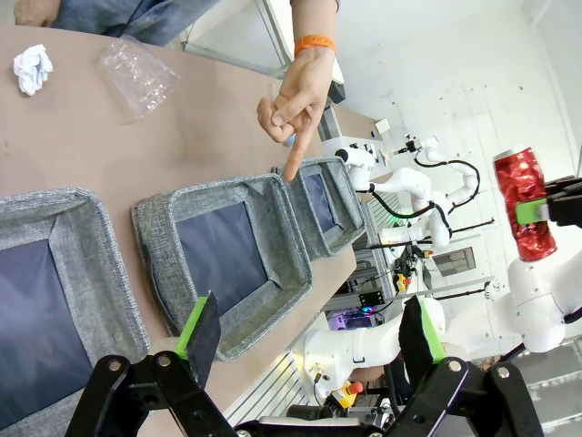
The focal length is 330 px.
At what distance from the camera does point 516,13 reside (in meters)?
2.430

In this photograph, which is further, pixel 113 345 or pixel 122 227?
pixel 122 227

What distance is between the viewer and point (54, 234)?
0.281 m

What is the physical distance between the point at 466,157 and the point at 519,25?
166.4 cm

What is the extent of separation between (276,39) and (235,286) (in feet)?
3.199

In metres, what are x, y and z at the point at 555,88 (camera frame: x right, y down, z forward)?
(2.743, -1.421, 2.501)

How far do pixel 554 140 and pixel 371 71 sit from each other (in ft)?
7.097

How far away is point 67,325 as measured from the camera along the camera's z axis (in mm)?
277

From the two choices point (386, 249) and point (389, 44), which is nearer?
point (386, 249)

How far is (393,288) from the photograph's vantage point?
1998 mm

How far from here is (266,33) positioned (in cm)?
123.2

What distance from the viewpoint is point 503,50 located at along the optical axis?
264.7 centimetres

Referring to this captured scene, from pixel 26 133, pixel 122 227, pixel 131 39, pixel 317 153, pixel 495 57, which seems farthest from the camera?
pixel 495 57

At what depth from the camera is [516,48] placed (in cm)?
257.1

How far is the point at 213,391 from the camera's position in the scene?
43.4cm

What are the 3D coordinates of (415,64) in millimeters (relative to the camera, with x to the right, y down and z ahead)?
(1272, -1696, 3096)

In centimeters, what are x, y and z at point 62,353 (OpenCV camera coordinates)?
(-24.2, 13.5, 26.1)

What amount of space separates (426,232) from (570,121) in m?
2.494

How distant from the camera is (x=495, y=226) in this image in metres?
3.114

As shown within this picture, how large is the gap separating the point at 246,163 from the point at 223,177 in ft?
0.280

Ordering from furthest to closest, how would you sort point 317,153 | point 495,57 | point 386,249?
point 495,57 > point 386,249 > point 317,153

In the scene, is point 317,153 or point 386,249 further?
point 386,249

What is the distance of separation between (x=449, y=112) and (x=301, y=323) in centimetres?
320.8
